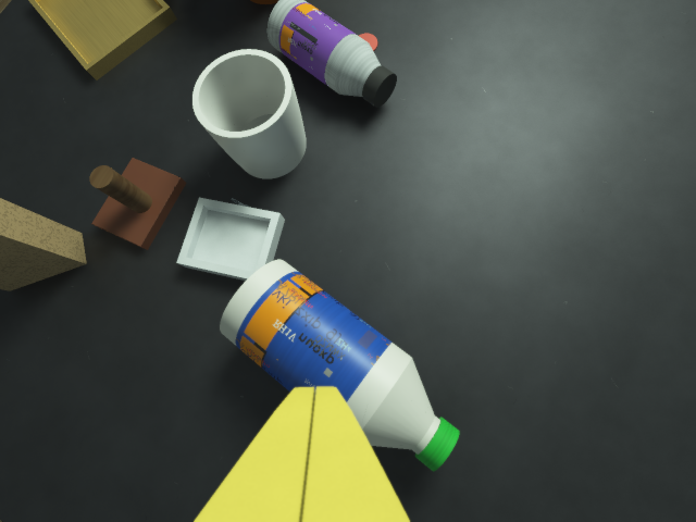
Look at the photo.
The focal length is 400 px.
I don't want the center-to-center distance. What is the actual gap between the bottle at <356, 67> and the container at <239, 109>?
3.4 centimetres

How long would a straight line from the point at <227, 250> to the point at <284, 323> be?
11.3 centimetres

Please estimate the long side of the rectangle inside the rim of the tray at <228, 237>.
6.0 centimetres

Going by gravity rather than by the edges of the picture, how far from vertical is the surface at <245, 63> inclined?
1 deg

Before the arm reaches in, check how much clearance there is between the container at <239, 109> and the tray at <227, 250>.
3.2 centimetres

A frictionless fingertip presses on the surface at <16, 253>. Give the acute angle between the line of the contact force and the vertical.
90 deg

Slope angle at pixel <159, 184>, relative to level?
0 deg

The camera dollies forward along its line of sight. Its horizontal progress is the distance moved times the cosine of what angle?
74 deg

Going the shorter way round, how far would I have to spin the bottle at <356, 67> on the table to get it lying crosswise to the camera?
42 deg

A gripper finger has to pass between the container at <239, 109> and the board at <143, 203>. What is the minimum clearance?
4.9 centimetres

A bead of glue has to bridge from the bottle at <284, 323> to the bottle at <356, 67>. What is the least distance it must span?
15.4 centimetres

